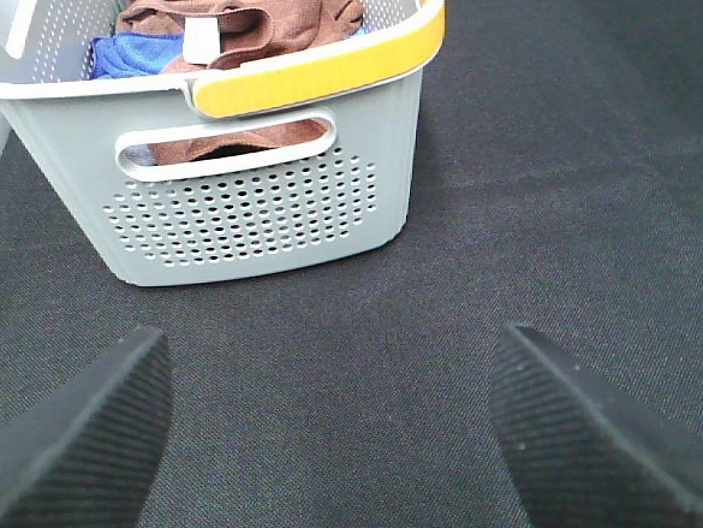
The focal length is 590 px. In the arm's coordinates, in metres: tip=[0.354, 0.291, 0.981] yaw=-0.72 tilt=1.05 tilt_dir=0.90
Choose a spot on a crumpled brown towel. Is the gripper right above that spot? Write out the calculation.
Crumpled brown towel: at (254, 12)
Going straight down, the gripper lands: below the picture
Offset right in the picture ≈ -0.068 m
Offset up in the picture ≈ 0.365 m
Picture right, in the arm's axes = (cos(yaw), sin(yaw)) = (cos(-0.72), sin(-0.72)) = (0.752, -0.659)
Picture up, in the arm's axes = (-sin(yaw), cos(yaw)) = (0.659, 0.752)
Move = offset right × picture right + offset up × picture up = -0.068 × (0.752, -0.659) + 0.365 × (0.659, 0.752) = (0.189, 0.319) m
Target = tip + move = (0.354, 0.291) + (0.189, 0.319) = (0.543, 0.610) m
Length of the move = √(0.189² + 0.319²) = 0.371 m
Lined up (within 0.02 m)? 0.371 ≥ 0.02, so no
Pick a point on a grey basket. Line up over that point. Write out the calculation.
Grey basket: at (261, 208)
Going straight down, the gripper lands: below the picture
Offset right in the picture ≈ -0.053 m
Offset up in the picture ≈ 0.190 m
Picture right, in the arm's axes = (cos(yaw), sin(yaw)) = (cos(-0.72), sin(-0.72)) = (0.752, -0.659)
Picture up, in the arm's axes = (-sin(yaw), cos(yaw)) = (0.659, 0.752)
Move = offset right × picture right + offset up × picture up = -0.053 × (0.752, -0.659) + 0.190 × (0.659, 0.752) = (0.085, 0.178) m
Target = tip + move = (0.354, 0.291) + (0.085, 0.178) = (0.439, 0.469) m
Length of the move = √(0.085² + 0.178²) = 0.197 m
Lined up before the move (within 0.02 m)? 0.197 ≥ 0.02, so no
